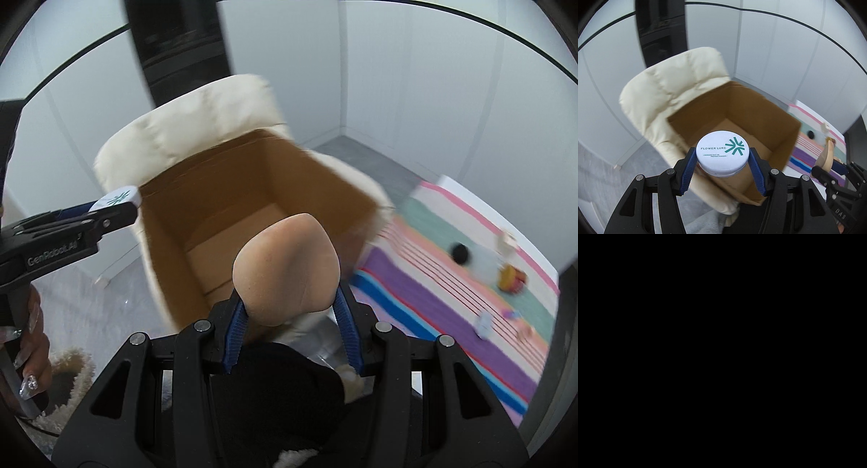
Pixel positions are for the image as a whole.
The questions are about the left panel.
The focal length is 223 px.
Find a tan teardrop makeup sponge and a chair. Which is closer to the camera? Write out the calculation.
Tan teardrop makeup sponge: at (287, 267), depth ≈ 9.8 cm
Chair: at (202, 115), depth ≈ 49.1 cm
Depths: 9.8 < 49.1
Closer: tan teardrop makeup sponge
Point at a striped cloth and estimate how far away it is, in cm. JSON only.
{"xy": [415, 279], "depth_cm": 36.9}
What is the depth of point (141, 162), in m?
0.421
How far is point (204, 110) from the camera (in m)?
0.488
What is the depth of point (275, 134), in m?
0.388
